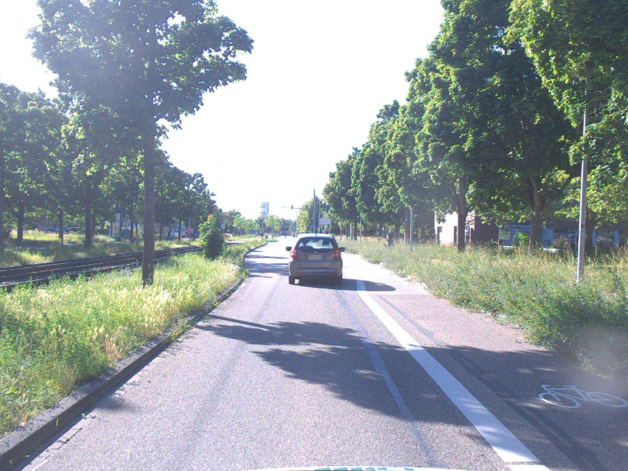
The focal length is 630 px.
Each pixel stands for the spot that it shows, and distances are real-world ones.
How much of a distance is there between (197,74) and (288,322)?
6379 millimetres

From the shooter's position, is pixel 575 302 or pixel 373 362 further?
pixel 575 302

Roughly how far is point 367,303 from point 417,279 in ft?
19.8

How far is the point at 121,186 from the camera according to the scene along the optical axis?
175 feet

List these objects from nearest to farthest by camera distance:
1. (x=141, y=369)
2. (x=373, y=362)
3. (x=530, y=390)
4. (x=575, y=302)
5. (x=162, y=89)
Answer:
(x=530, y=390)
(x=141, y=369)
(x=373, y=362)
(x=575, y=302)
(x=162, y=89)

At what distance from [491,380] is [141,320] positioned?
480cm

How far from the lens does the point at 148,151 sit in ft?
44.1

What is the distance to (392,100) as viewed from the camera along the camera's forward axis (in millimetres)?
60180

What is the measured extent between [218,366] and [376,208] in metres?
53.0

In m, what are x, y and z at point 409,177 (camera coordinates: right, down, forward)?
(5.62, -3.24, 36.92)

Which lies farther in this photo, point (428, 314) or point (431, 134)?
point (431, 134)

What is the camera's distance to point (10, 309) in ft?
30.5

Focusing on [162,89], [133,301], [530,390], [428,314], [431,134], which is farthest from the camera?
[431,134]

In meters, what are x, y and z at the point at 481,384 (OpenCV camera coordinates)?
(1.75, 1.48, 6.56)

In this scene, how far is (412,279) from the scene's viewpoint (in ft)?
65.8

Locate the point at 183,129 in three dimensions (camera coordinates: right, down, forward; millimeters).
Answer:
(-2833, -2209, 13880)

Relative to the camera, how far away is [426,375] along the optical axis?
22.6 ft

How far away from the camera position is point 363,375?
271 inches

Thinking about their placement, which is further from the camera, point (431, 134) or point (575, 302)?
point (431, 134)

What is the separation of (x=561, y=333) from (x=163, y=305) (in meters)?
6.00

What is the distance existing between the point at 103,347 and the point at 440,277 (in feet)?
34.9

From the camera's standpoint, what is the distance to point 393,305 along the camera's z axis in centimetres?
1357

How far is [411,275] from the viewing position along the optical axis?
69.9ft
